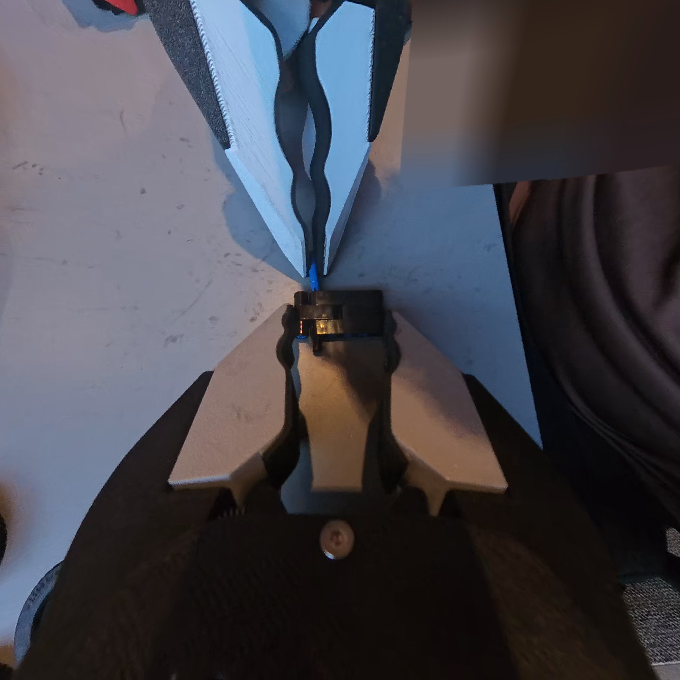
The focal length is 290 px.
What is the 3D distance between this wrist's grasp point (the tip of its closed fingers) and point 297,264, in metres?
0.033

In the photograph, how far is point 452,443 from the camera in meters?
0.071

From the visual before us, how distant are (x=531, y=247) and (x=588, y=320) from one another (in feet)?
0.264

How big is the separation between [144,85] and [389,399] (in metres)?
0.251

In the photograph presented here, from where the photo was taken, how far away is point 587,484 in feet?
0.743

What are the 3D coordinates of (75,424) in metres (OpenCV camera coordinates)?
(-0.125, 0.040, 0.135)

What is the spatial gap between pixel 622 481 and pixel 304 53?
346 mm

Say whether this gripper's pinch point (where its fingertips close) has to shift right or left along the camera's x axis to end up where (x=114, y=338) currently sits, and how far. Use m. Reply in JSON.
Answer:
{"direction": "left", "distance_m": 0.115}

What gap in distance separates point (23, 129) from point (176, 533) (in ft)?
0.847

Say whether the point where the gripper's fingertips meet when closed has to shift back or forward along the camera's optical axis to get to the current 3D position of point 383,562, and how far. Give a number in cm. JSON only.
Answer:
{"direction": "back", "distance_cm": 10.5}

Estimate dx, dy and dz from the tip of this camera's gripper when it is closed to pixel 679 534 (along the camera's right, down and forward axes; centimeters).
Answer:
(89.4, 52.7, 59.8)

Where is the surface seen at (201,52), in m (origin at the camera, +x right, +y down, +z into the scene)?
(-0.046, -0.096, 0.096)

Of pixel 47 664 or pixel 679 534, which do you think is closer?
pixel 47 664

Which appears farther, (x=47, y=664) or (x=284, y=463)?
(x=284, y=463)

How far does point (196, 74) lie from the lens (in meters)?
0.098

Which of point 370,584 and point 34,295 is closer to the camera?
point 370,584

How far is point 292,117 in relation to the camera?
0.184 m

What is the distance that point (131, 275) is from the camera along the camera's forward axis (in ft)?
0.505

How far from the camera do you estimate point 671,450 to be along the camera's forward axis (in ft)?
0.676

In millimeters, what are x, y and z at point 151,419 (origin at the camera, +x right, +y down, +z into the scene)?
(-91, 38, 137)

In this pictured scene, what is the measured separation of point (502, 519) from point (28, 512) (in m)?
0.187

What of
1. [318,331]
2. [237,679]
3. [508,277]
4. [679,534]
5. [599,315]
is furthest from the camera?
[679,534]

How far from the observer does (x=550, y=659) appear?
38 millimetres

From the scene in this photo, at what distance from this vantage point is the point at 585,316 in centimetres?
20.9

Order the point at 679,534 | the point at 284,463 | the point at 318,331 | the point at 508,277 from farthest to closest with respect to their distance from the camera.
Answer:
the point at 679,534, the point at 508,277, the point at 318,331, the point at 284,463

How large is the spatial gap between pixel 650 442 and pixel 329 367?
0.835 ft

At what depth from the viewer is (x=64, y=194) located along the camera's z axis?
0.163m
